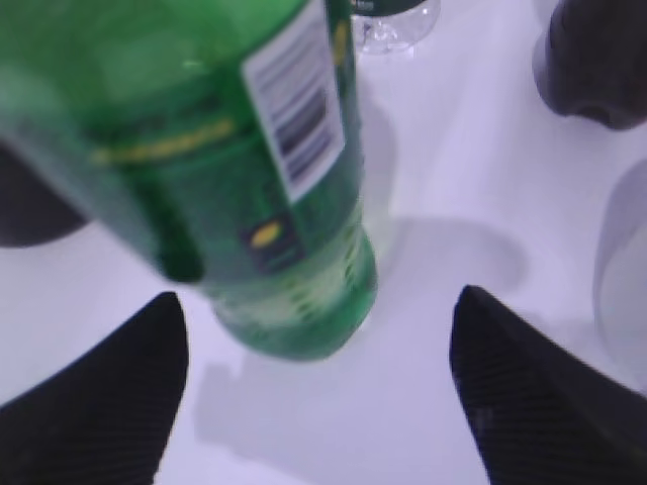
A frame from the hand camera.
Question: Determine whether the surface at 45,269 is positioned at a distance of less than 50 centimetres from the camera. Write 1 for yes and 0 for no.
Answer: 1

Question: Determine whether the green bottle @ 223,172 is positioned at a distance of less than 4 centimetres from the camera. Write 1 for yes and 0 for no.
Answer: 0

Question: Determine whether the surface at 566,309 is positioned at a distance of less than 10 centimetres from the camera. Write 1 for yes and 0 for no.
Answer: 0

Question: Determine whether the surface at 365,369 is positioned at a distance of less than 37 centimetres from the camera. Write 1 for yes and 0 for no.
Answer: 1

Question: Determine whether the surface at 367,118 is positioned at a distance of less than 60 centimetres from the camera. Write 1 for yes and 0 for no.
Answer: 1

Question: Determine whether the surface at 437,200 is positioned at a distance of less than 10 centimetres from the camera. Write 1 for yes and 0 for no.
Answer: 0

